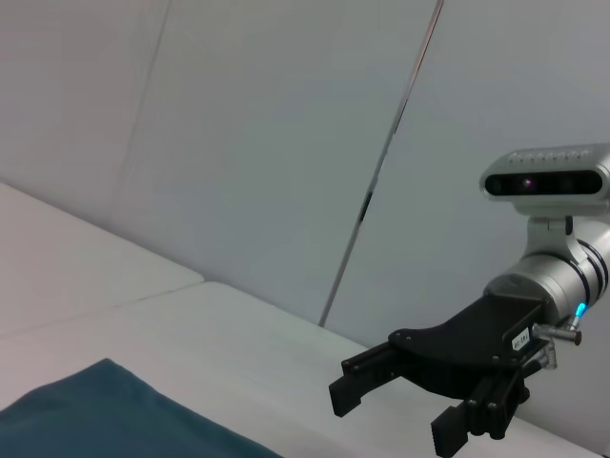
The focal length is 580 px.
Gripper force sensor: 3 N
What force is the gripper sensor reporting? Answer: The gripper force sensor reports 3 N.
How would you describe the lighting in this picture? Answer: Soft, even and slightly dim
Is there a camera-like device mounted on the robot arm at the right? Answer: Yes, above the gripper
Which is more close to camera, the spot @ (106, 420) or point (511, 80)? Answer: Looks like the spot @ (106, 420).
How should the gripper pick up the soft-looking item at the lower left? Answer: Pinch a raised fold or edge gently and lift it slowly.
